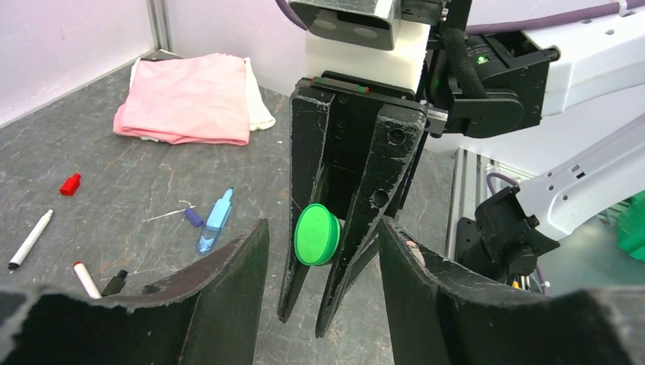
If the gripper is at the image centre, which way, left or right, must it move in the image to get away from the purple cap seen at (193, 218)?
Answer: right
Starting from the middle of the photo, should the arm slide left or right to touch the purple cap seen at (193, 218)?
Answer: left
